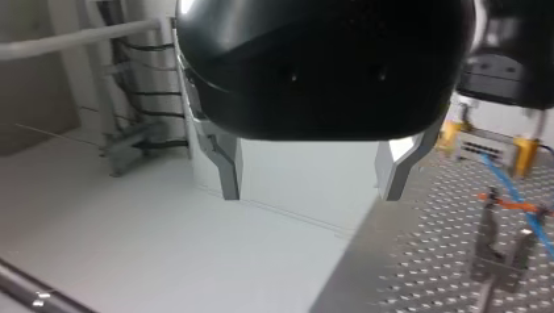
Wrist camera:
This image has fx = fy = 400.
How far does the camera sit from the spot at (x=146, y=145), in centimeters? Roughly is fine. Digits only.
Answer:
208
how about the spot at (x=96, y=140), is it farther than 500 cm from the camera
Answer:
no
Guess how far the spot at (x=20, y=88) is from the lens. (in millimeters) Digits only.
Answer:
2189
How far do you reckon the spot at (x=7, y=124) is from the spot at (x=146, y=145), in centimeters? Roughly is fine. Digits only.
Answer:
80
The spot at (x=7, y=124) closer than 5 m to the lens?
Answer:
yes
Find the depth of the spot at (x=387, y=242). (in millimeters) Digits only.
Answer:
460
